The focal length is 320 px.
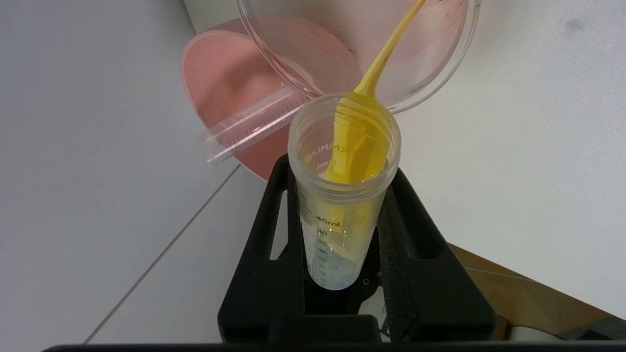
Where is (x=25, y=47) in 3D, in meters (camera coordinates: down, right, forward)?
(-0.081, -0.182, 0.200)

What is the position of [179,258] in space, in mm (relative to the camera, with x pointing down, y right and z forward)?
(112, -171, 413)

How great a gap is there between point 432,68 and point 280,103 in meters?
0.115

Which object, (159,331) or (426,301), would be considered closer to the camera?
(426,301)

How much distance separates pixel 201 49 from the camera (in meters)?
0.210

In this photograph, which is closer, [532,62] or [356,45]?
[532,62]

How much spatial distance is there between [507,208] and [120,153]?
0.343 metres

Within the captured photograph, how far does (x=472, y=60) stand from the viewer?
191 mm

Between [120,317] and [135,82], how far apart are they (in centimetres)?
26.5

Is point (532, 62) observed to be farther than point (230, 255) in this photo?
No

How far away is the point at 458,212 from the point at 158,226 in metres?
0.323

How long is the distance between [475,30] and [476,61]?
0.020m

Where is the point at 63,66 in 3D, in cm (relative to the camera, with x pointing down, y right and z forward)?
(-7.6, -17.5, 22.1)

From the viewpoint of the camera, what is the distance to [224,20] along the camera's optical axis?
0.275m

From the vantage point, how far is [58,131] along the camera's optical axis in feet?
0.769

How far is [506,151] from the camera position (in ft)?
0.738

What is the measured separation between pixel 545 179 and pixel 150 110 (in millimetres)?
334

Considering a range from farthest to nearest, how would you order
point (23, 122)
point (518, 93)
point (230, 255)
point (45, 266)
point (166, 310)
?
1. point (230, 255)
2. point (166, 310)
3. point (45, 266)
4. point (23, 122)
5. point (518, 93)

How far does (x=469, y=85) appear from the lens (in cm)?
20.3

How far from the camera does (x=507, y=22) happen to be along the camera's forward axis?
0.546ft

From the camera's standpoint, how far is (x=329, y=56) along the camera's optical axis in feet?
0.613

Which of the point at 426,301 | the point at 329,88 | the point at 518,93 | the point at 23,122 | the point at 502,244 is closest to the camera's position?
the point at 426,301

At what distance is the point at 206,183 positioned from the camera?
407 mm
